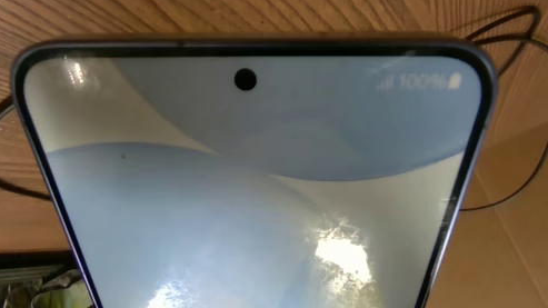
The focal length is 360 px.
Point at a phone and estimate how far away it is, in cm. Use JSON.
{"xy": [257, 161], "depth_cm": 6.3}
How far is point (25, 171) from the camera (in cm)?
27.5
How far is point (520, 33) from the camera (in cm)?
34.1
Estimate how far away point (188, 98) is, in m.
0.06
